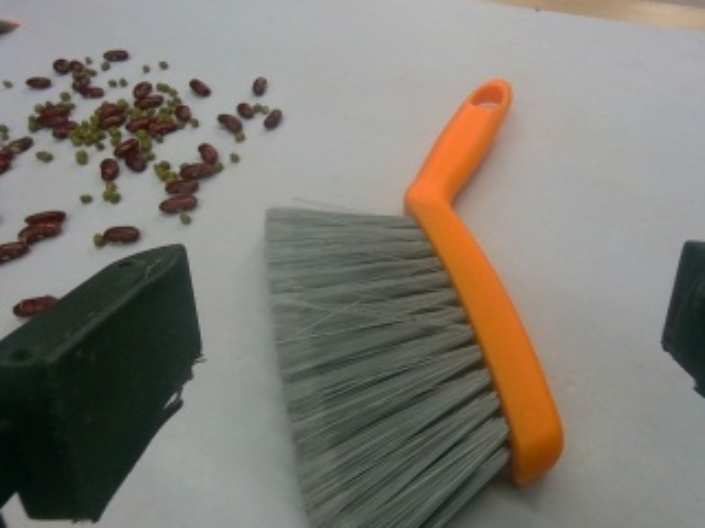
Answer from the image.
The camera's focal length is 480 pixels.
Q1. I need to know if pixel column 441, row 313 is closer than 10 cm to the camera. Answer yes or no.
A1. No

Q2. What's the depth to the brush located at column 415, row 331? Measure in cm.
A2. 16

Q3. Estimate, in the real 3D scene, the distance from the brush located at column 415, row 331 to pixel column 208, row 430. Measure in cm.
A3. 7

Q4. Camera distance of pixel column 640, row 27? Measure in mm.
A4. 318

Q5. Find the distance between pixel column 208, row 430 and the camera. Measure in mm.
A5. 156

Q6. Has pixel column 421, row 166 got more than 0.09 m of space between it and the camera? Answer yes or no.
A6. Yes

